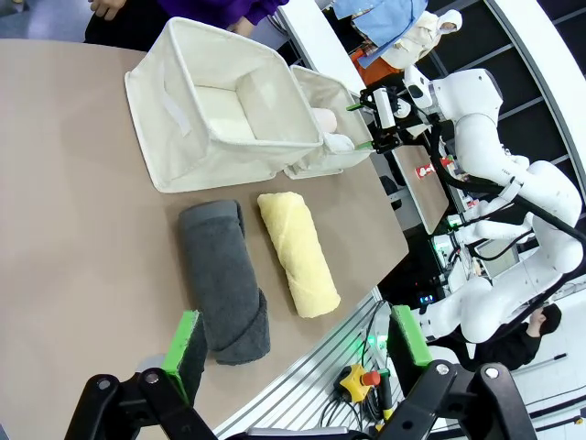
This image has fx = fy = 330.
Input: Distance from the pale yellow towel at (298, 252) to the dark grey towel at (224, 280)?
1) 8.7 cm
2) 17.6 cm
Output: 2
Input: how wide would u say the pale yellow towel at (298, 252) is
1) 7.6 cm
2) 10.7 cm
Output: 1
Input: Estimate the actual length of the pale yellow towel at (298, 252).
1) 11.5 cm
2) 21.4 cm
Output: 2
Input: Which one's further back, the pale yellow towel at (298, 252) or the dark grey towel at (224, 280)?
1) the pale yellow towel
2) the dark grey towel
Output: 1
